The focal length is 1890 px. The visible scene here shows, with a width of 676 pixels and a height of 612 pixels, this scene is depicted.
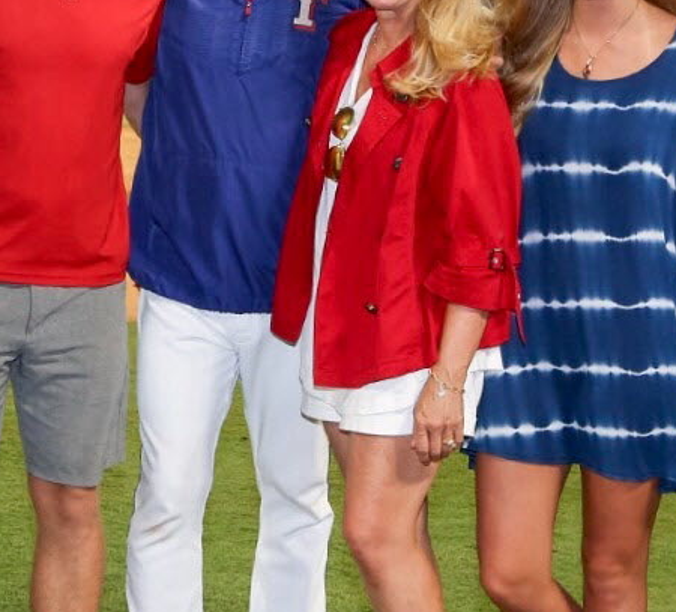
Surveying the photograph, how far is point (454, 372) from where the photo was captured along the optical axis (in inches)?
163

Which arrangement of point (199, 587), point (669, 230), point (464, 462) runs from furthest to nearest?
point (464, 462)
point (199, 587)
point (669, 230)

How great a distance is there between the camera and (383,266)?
4175mm

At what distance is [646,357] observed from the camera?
4138 millimetres

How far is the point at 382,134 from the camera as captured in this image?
4.20m

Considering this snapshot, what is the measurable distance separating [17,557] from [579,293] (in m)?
3.12

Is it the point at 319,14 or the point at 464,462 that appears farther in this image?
the point at 464,462

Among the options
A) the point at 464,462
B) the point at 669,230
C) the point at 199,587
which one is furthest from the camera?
the point at 464,462

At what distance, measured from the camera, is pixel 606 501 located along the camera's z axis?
4.23 metres

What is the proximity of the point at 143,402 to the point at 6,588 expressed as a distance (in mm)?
1761

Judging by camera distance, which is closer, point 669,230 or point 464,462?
point 669,230

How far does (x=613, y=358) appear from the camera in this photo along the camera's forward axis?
4169mm

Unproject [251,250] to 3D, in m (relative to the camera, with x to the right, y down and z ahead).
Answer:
(-0.22, -0.14, 4.70)

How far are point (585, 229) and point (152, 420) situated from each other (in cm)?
127

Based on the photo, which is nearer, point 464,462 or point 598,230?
point 598,230

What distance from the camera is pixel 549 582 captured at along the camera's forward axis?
14.4 feet

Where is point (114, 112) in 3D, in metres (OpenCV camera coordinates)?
(-0.55, -0.48, 4.64)

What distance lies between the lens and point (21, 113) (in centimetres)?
445

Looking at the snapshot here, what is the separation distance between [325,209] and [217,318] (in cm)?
54

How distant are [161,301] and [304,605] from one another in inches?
34.8

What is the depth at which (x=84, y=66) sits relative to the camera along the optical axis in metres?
4.50

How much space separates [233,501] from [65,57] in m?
3.39

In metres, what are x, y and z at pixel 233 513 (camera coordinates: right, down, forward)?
(-0.41, 0.81, 7.39)
